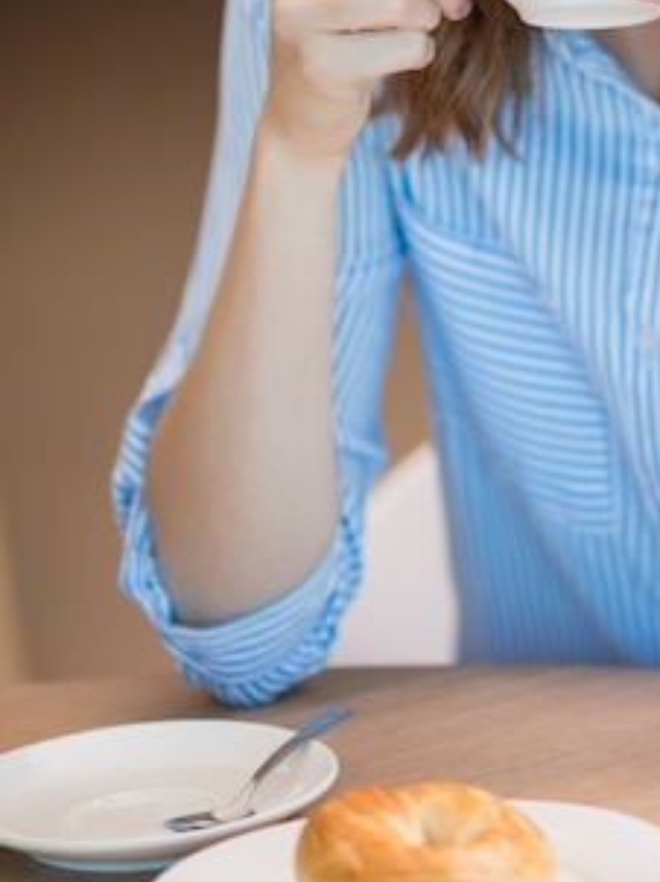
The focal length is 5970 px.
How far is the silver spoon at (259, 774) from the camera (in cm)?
224.3
